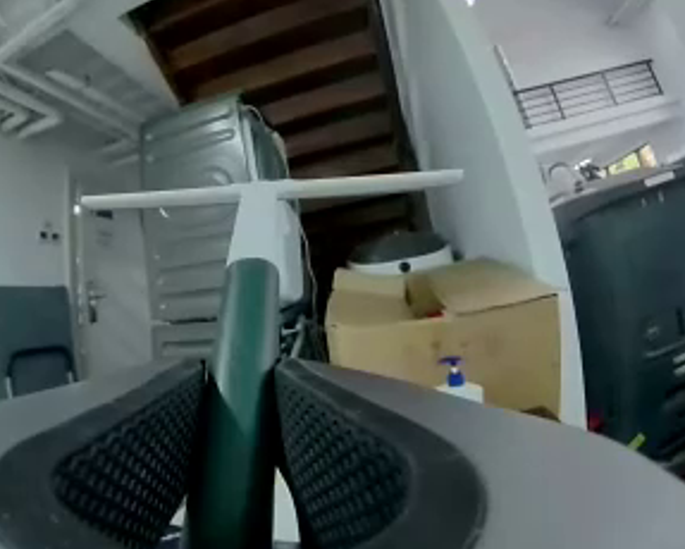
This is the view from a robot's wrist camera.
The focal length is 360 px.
Can you tell if the spot at pixel (528,108) is closer to the camera than the spot at pixel (101,364)?
Answer: no
Can you tell if the spot at pixel (39,151) is closer to the camera than the spot at pixel (125,149)?
Answer: yes
Can you tell if the spot at pixel (20,364) is closer to the camera than the spot at pixel (406,113)?
Answer: yes
Tell me the distance from the viewpoint to the spot at pixel (218,239).
Answer: 1.20 meters
